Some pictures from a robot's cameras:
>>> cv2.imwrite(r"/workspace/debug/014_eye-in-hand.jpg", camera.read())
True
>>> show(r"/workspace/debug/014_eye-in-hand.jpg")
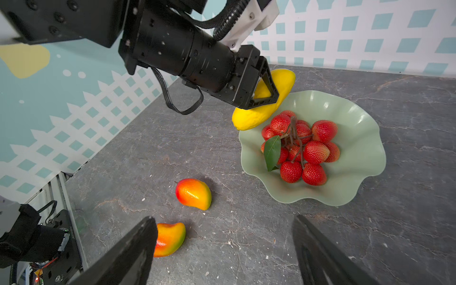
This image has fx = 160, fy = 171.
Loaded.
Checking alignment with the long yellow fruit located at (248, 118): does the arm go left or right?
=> With respect to the fingers, the long yellow fruit located at (248, 118) is located on the right.
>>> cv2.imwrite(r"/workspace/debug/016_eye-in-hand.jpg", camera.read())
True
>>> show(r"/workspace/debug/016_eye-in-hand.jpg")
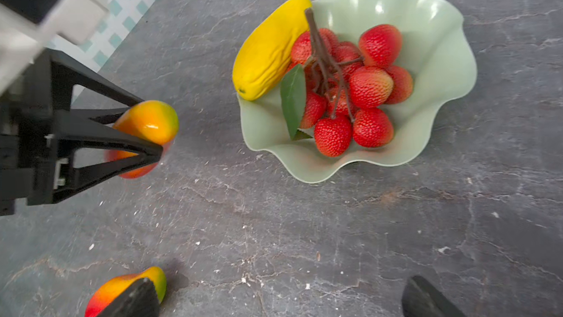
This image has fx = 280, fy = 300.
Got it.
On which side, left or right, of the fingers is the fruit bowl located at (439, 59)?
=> Relative to the gripper, the fruit bowl located at (439, 59) is on the right.
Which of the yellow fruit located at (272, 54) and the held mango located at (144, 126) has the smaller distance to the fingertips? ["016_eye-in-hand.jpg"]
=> The fingertips lie closer to one of the yellow fruit located at (272, 54) and the held mango located at (144, 126): the held mango.
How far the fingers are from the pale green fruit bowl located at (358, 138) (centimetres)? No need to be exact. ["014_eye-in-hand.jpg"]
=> The pale green fruit bowl located at (358, 138) is located 29 centimetres from the end effector's fingertips.
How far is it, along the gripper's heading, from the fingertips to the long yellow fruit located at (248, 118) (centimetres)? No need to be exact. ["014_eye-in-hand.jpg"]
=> The axial distance from the jaws to the long yellow fruit located at (248, 118) is 19 centimetres.
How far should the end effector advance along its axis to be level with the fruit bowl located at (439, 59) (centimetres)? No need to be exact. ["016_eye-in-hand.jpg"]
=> The fingertips would draw level with the fruit bowl located at (439, 59) after a forward move of 21 centimetres.
